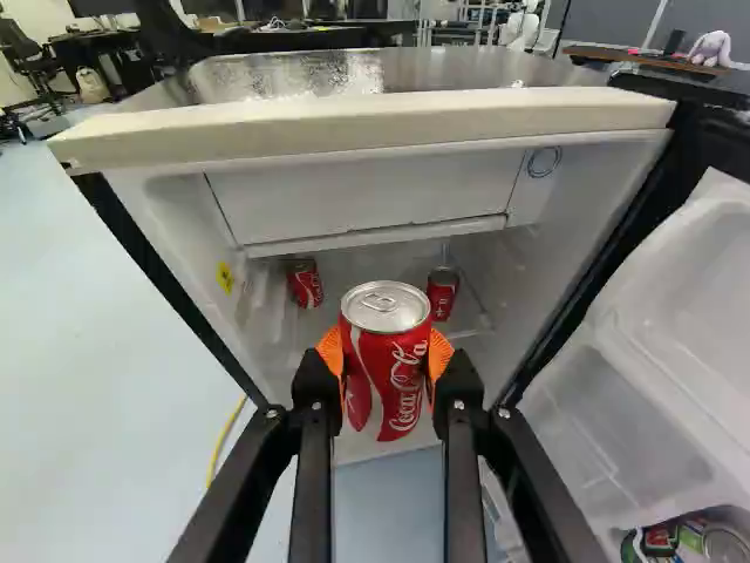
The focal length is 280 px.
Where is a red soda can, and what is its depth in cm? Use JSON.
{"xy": [443, 278], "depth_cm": 50.2}
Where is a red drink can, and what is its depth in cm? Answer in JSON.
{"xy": [383, 319], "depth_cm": 16.4}
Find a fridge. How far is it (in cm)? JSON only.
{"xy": [584, 205], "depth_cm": 30.3}
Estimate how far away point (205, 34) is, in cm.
136.8
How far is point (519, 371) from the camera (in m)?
0.498
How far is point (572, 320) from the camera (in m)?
0.371
